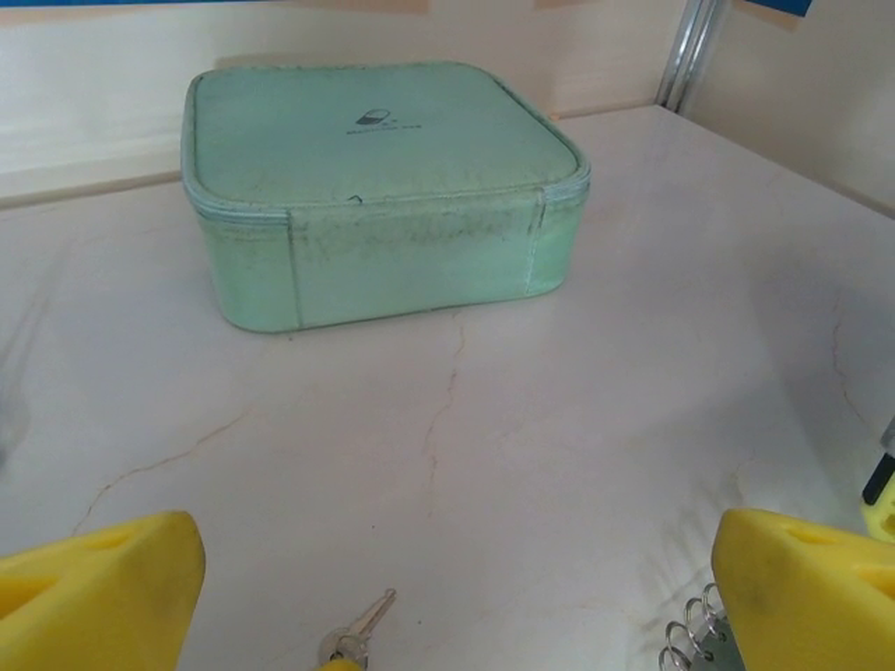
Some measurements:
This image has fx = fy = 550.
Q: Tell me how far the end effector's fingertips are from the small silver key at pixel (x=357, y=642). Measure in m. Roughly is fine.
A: 0.16 meters in a straight line.
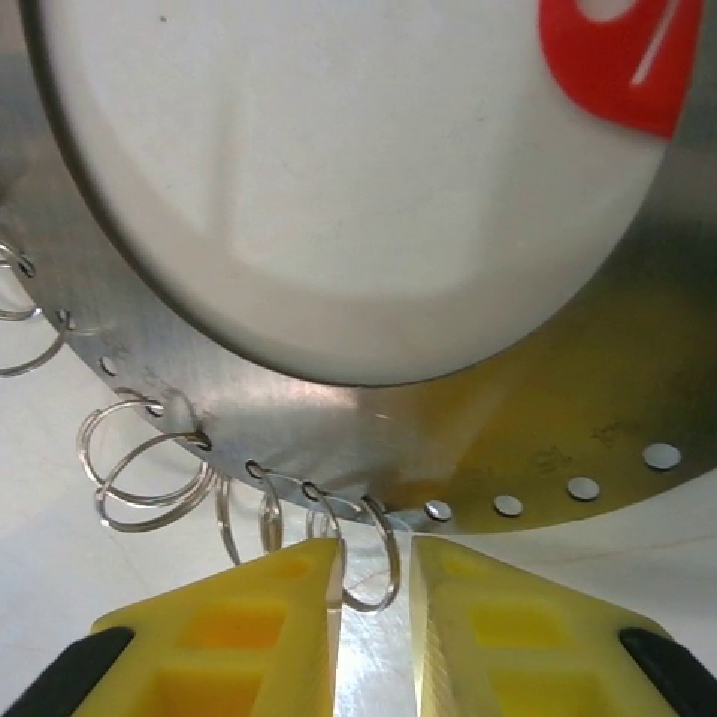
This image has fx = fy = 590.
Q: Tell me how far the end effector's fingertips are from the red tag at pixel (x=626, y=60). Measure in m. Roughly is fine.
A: 0.08 meters in a straight line.
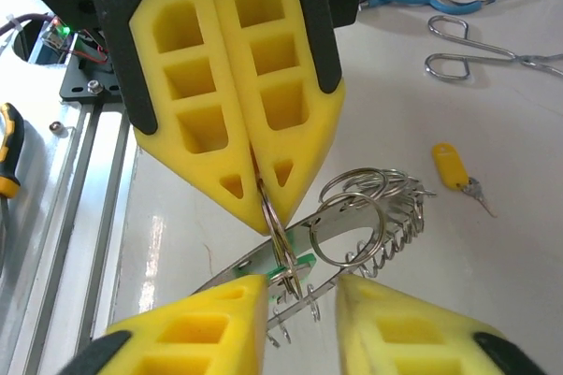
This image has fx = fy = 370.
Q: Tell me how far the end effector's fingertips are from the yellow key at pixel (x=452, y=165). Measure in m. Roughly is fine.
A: 0.26 meters in a straight line.
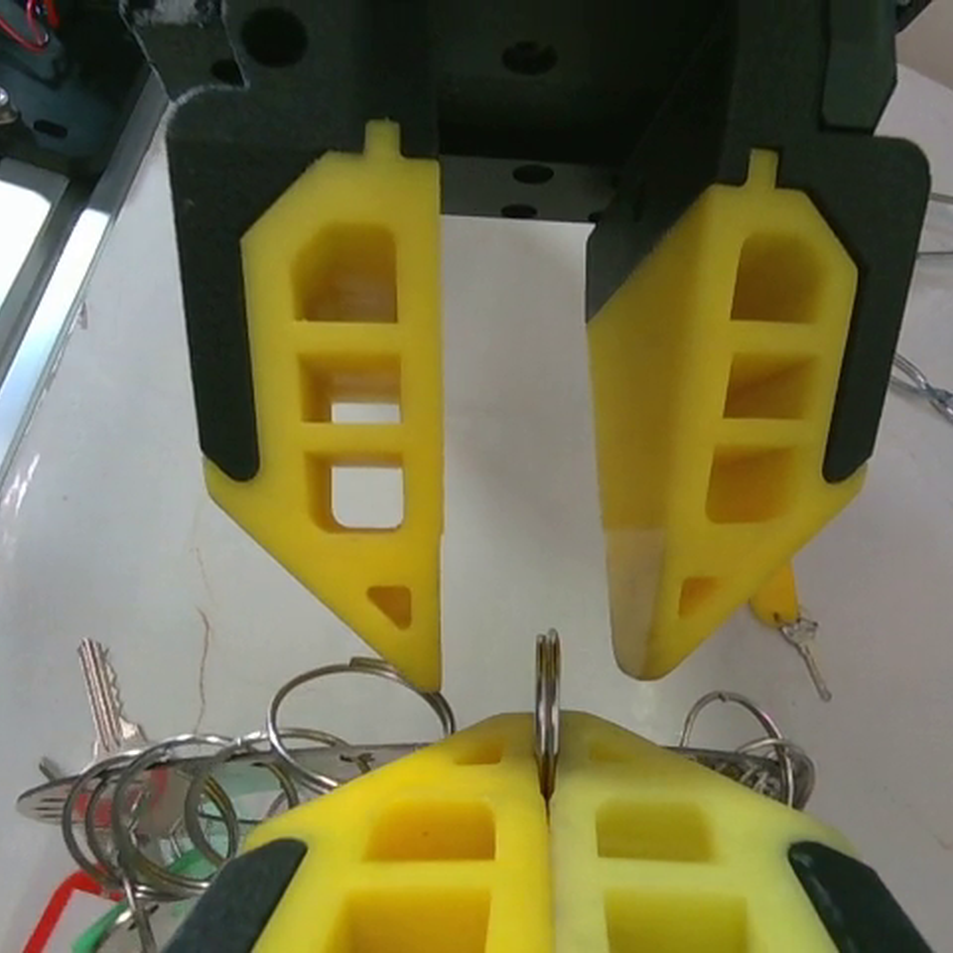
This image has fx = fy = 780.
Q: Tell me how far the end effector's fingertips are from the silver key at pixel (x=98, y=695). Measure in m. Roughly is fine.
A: 0.17 meters in a straight line.
